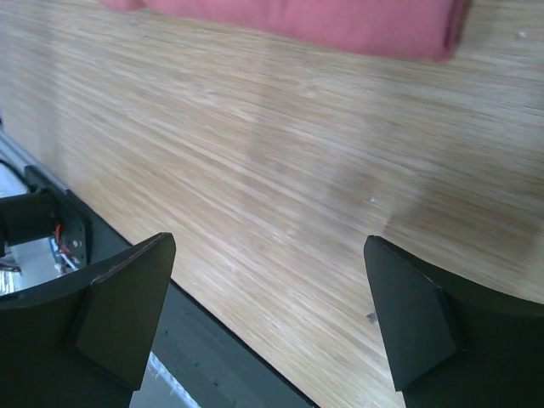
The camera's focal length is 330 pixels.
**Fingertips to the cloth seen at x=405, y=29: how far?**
10.7 centimeters

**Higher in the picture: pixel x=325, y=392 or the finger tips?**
the finger tips

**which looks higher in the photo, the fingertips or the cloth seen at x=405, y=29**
the cloth seen at x=405, y=29

